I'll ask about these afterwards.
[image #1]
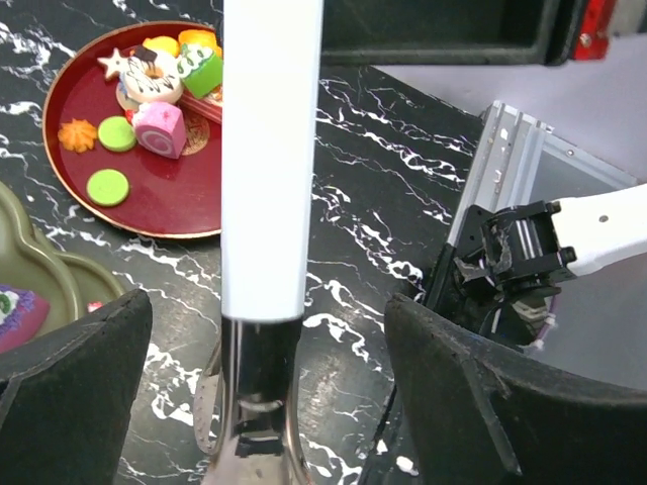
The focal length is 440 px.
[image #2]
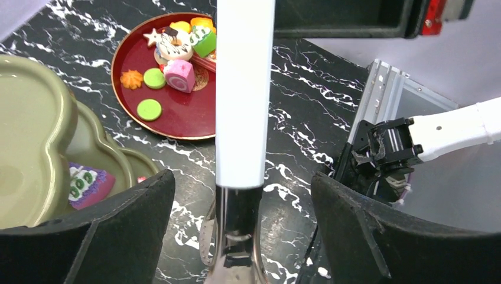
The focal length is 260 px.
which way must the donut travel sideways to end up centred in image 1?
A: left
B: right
B: right

